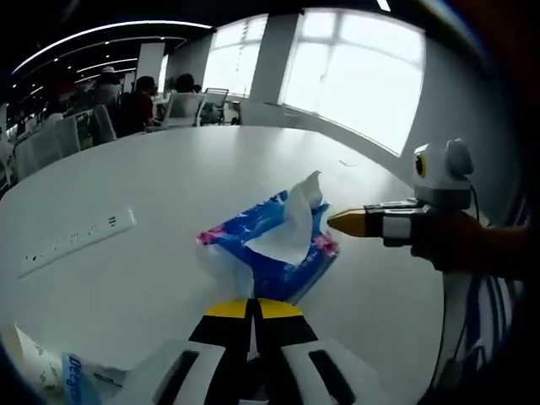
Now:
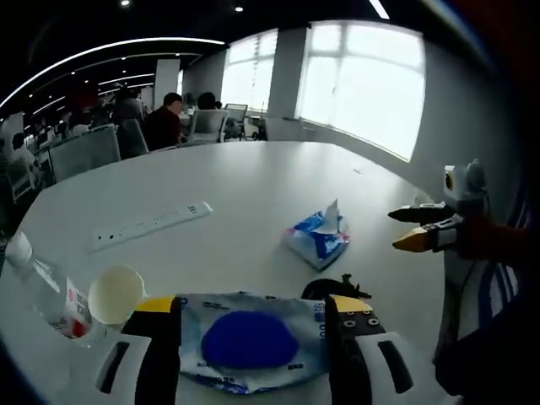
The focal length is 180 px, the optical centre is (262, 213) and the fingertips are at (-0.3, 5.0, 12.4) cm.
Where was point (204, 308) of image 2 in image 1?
[98, 381]
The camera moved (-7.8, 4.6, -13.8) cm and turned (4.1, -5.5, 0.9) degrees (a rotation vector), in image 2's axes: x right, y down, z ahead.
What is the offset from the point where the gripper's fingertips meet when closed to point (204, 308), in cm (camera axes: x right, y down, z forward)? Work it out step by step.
Match in image 1: (98, 381)
Lens distortion: too large to triangulate
Depth by eye ≈ 20.3 cm
Right of the camera ≈ -7.6 cm
Down from the camera ≈ 12.5 cm
From the fingertips = (right, down, depth) − fingertips = (-7.6, 12.5, 20.3) − (-0.3, 5.0, 12.4) = (-7.3, 7.5, 7.9) cm
Between the fingers? no
